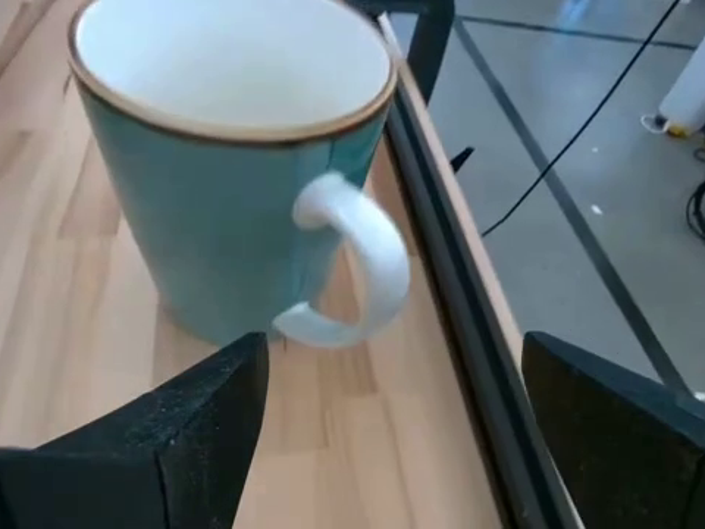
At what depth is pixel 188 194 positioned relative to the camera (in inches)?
5.23

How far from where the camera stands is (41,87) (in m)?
0.300

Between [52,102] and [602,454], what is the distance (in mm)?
338

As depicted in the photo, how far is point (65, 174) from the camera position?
257mm

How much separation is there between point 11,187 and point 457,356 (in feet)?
0.790

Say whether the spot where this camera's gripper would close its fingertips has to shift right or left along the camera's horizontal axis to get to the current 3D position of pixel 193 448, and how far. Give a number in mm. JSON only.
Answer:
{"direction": "left", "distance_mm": 35}

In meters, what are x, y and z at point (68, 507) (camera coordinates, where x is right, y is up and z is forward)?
(-0.027, -0.023, 0.045)

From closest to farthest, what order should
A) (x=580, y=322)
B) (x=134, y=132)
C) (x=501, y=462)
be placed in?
(x=134, y=132) < (x=501, y=462) < (x=580, y=322)

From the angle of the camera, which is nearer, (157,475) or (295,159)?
(157,475)

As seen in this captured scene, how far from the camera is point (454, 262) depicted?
243mm

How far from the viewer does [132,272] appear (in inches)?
8.89

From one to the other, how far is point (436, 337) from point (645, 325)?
1.437 meters

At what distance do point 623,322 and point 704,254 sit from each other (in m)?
0.553

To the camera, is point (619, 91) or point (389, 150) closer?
point (389, 150)

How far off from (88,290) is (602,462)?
0.212 metres

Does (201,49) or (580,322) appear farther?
(580,322)

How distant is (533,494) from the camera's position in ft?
0.585

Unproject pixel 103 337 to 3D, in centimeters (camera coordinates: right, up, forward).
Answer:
(-10.6, -3.1, 20.3)

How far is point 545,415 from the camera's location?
95 mm

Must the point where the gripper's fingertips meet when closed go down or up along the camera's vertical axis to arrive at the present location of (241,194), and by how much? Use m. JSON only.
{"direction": "up", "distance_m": 0.038}

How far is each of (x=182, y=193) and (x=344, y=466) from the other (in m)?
0.121

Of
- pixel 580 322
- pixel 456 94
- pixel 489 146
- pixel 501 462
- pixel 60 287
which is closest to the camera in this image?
pixel 501 462

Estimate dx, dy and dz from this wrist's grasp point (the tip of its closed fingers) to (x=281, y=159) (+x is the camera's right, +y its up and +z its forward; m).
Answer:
(-0.030, 0.046, 0.013)

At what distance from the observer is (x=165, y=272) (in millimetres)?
181

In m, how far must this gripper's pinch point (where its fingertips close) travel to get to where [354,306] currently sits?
0.127

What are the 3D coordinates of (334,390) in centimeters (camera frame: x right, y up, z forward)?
(-0.8, -5.4, 20.6)

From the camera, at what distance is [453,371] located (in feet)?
0.728
